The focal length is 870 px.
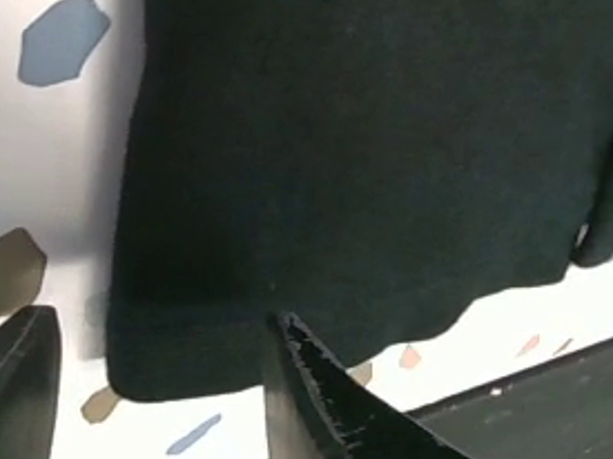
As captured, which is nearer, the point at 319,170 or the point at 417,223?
the point at 319,170

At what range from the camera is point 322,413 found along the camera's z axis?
3.83 inches

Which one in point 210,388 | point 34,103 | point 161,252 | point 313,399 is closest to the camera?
point 313,399

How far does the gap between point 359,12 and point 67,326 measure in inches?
3.12

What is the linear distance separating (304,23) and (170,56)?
23 millimetres

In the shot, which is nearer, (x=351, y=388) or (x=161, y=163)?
(x=351, y=388)

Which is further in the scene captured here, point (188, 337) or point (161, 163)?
point (188, 337)

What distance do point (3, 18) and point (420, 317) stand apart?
4.83 inches

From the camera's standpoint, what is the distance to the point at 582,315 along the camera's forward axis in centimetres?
28.7

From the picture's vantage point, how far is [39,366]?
12.1cm

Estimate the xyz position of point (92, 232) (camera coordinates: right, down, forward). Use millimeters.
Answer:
(-38, 1, 151)

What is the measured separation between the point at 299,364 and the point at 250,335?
6.3cm

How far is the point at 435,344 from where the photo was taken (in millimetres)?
247

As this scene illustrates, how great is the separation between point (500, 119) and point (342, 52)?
4.8 centimetres

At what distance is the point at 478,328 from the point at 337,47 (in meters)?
0.13

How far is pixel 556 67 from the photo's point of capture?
181 mm

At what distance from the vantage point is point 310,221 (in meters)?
0.17

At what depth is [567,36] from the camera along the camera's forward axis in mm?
177

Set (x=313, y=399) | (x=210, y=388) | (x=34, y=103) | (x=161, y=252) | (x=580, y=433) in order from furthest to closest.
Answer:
(x=580, y=433)
(x=210, y=388)
(x=161, y=252)
(x=34, y=103)
(x=313, y=399)

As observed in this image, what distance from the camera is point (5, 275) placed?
14.6 cm

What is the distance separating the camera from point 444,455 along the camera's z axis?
8.9 centimetres

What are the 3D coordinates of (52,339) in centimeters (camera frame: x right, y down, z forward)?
(-3.9, 1.7, 13.1)

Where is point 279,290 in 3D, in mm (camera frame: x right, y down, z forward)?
(-6, 12, 172)
